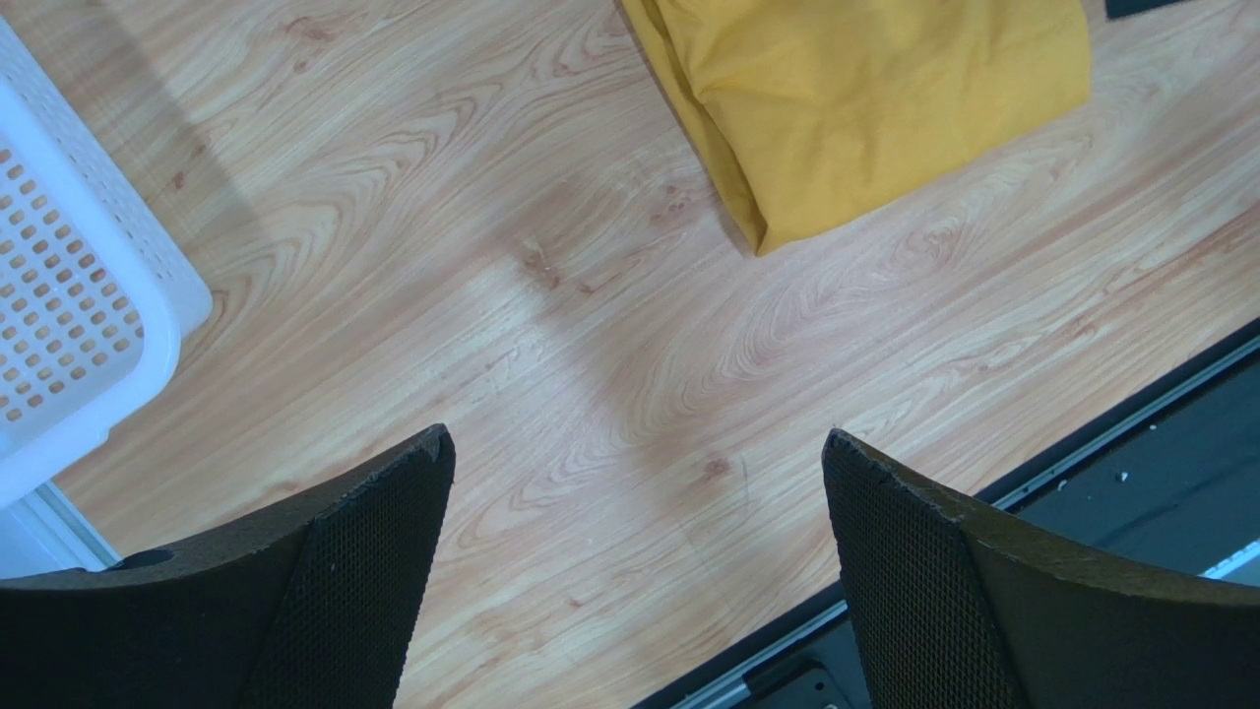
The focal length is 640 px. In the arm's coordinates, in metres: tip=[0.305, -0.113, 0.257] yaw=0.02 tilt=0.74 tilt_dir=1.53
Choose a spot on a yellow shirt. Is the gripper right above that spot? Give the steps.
Yellow shirt: pixel (874, 102)
Spot straight below the gripper: (617, 334)
Gap right in the picture ≈ 0.143 m
Gap up in the picture ≈ 0.134 m
Picture right, in the arm's axes = (cos(yaw), sin(yaw)) = (cos(0.02), sin(0.02)) = (1.000, 0.020)
Picture up, in the arm's axes = (-sin(yaw), cos(yaw)) = (-0.020, 1.000)
Move = gap right * picture right + gap up * picture up = 0.143 * (1.000, 0.020) + 0.134 * (-0.020, 1.000) = (0.140, 0.137) m
Target = tip + move = (0.305, -0.113) + (0.140, 0.137) = (0.445, 0.024) m
Length of the move = sqrt(0.140^2 + 0.137^2) = 0.196 m
Lined up (within 0.02 m)? 0.196 >= 0.02, so no
